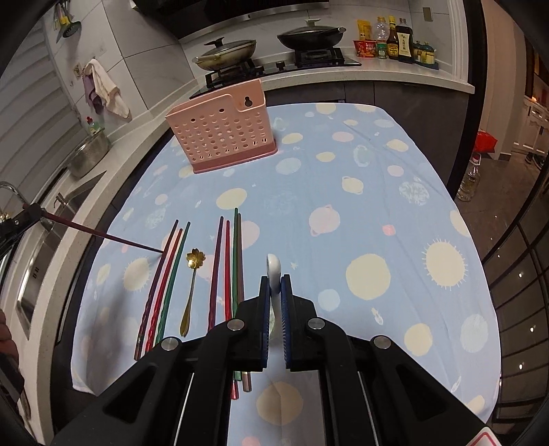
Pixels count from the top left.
[request] How far off is the point at (x=304, y=82) from whoever took this picture? Report lengths in cm.
[reply] 62.1 cm
[request] What's the range from the camera to the point at (x=208, y=59)? Report lengths in cm.
[reply] 68.3 cm
[request] From the camera, how far is the point at (x=290, y=340)? Report lengths in cm.
[reply] 7.2 cm
[request] Figure out whether the point at (x=383, y=69) or the point at (x=428, y=237) is nearer the camera.
[reply] the point at (x=428, y=237)
[request] what is distance of the point at (x=433, y=254) to the camera
Report lengths in cm.
[reply] 20.6 cm
